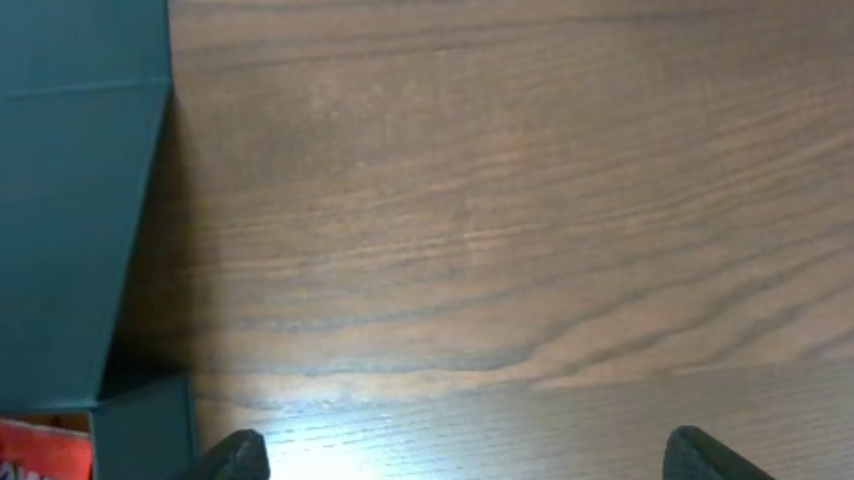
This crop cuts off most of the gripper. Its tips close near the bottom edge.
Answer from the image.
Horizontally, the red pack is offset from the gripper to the left.
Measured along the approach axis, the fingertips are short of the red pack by 138 mm.
